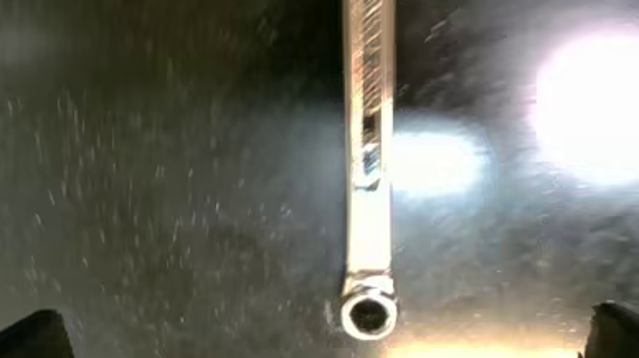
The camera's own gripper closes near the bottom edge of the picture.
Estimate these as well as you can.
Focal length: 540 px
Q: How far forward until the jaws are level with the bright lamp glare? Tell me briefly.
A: 0.071 meters forward.
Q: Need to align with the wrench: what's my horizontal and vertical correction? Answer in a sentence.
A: The move is 0.009 meters to the right and 0.020 meters up.
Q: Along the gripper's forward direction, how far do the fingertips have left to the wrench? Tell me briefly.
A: Something like 0.073 meters.
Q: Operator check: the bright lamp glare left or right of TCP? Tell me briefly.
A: right
